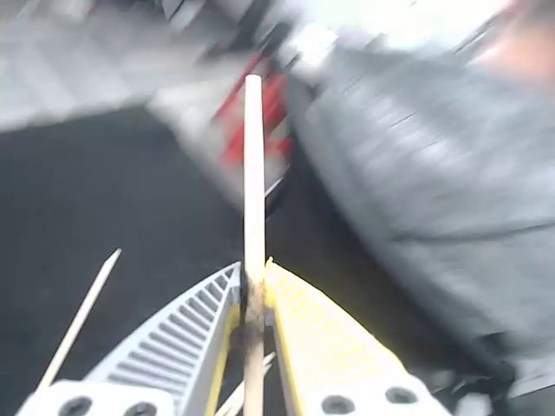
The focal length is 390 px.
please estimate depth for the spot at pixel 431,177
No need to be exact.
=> 43cm
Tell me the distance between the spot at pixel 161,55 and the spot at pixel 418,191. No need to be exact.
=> 189cm
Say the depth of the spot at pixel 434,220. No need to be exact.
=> 45cm
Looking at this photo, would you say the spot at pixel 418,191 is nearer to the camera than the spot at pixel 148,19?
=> yes
